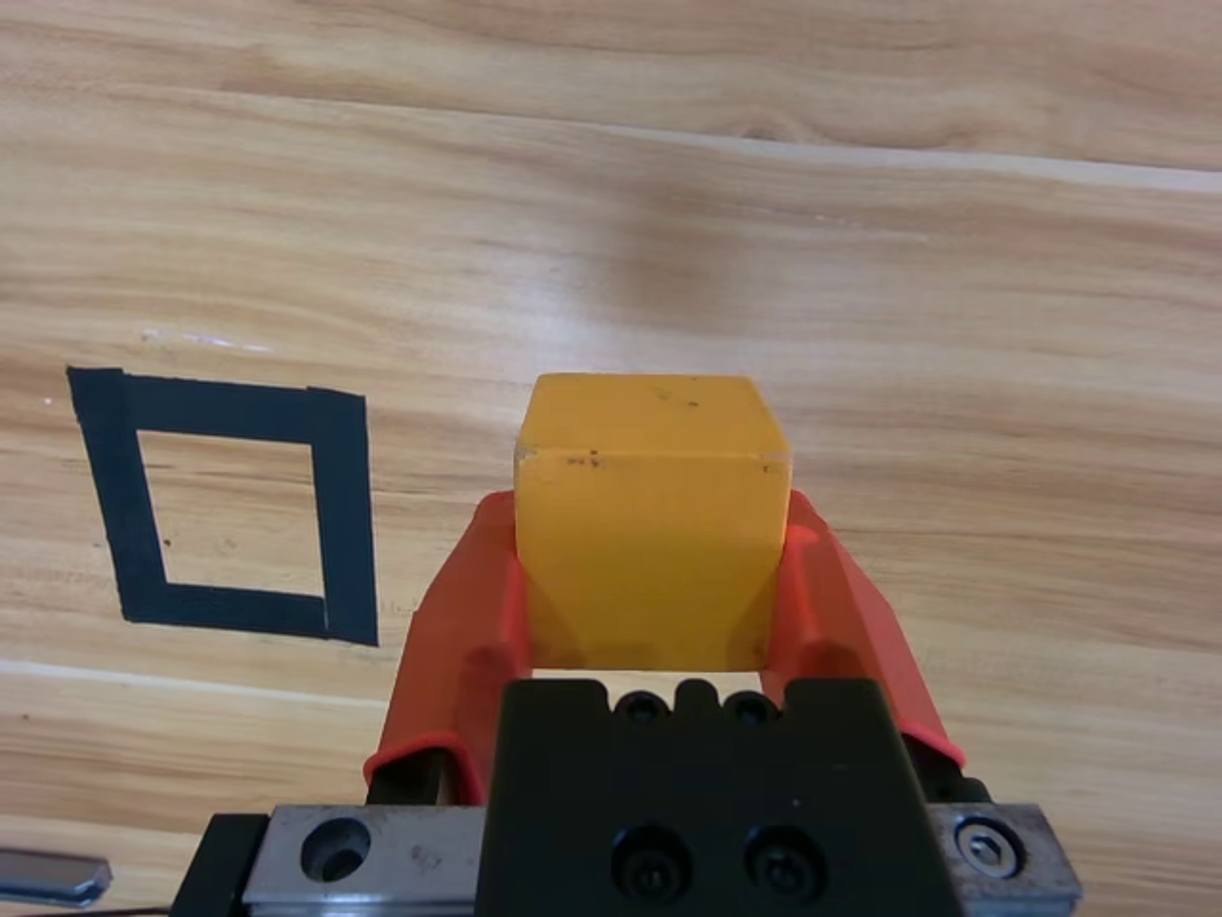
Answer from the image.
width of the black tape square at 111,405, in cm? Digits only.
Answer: 10.1
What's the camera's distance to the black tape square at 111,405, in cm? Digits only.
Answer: 25.4
